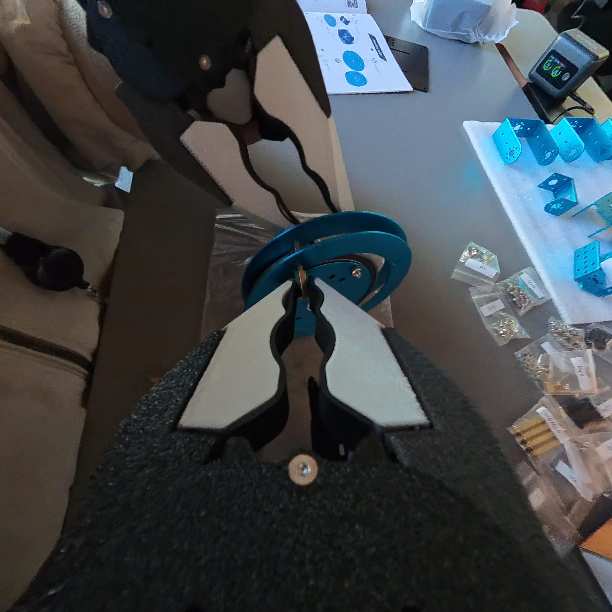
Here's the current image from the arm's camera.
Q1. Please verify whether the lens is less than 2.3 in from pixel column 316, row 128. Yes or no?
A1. no

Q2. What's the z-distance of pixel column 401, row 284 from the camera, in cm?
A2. ~26.4 cm

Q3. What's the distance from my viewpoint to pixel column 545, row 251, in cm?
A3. ~30.1 cm

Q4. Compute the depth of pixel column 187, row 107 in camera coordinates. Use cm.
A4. ~13.6 cm

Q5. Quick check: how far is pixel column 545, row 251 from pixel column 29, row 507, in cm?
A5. ~50.4 cm

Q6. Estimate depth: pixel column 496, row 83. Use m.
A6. ~0.433 m

